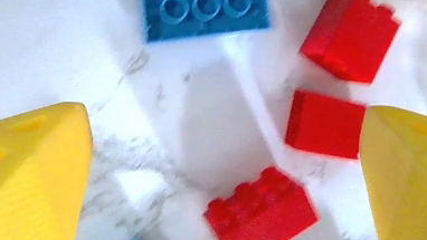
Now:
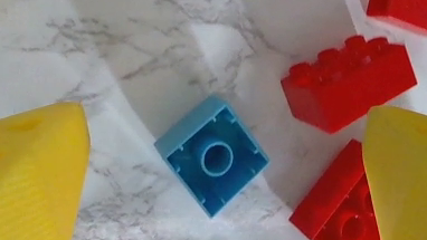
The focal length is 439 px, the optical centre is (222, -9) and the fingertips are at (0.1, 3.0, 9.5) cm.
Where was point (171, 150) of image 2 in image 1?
out of view
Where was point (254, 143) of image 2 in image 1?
out of view
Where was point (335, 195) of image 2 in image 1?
out of view
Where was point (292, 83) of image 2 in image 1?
[210, 217]
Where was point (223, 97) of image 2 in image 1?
[147, 235]
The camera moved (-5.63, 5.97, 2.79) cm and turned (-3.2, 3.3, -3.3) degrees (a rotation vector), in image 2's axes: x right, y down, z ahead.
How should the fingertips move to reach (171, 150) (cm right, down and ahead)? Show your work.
In image 1: out of view, so can't triangulate
Depth by eye: about 16.0 cm
Right of the camera = (x - centre x) * depth / focal length = (171 - 222) * 16.0 / 439 = -1.9 cm
Down from the camera = (y - centre y) * depth / focal length = (150 - (-9)) * 16.0 / 439 = 5.8 cm
Offset = (right, down, depth) - fingertips = (-1.9, 5.8, 16.0) - (0.1, 3.0, 9.5) = (-2.0, 2.8, 6.5) cm
Would closing now pinch that exact spot? no
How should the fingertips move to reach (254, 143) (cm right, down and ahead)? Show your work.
In image 1: out of view, so can't triangulate
Depth by eye: about 17.0 cm
Right of the camera = (x - centre x) * depth / focal length = (254 - 222) * 17.0 / 439 = 1.2 cm
Down from the camera = (y - centre y) * depth / focal length = (143 - (-9)) * 17.0 / 439 = 5.9 cm
Offset = (right, down, depth) - fingertips = (1.2, 5.9, 17.0) - (0.1, 3.0, 9.5) = (1.1, 2.9, 7.5) cm
Would closing now pinch that exact spot? no
